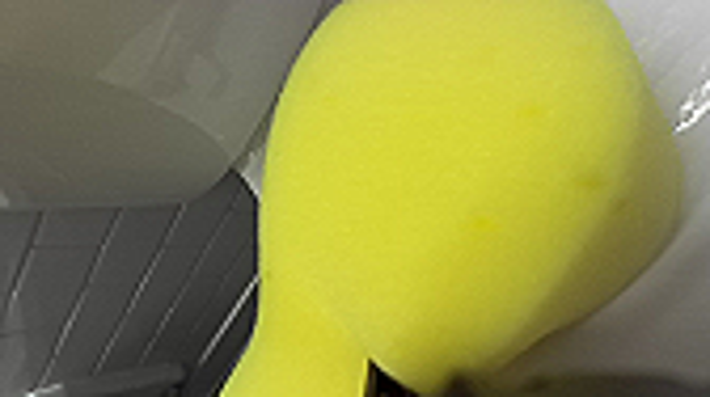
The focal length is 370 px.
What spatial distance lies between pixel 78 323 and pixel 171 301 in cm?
14.3

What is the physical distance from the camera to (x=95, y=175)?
24.0 centimetres

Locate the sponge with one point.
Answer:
[466,200]

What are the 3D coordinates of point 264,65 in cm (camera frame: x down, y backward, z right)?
(-9.2, -24.9, -5.4)

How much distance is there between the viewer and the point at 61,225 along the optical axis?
1.525ft

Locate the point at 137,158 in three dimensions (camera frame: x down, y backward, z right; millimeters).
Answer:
(-29, -244, -138)

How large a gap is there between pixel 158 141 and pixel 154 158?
1.5cm

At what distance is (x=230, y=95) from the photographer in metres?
0.25

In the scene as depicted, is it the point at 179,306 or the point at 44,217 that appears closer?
the point at 44,217

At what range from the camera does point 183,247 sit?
61.7cm

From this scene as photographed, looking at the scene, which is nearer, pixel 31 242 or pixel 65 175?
pixel 65 175

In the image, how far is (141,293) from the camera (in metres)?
0.62

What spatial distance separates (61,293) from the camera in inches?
20.85

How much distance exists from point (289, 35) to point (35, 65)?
0.455 feet

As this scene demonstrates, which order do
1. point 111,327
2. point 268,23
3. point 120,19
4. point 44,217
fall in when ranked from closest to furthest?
point 120,19
point 268,23
point 44,217
point 111,327

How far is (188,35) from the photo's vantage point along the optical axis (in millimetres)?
207

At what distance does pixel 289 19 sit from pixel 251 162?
0.367ft

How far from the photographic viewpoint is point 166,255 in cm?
60.7
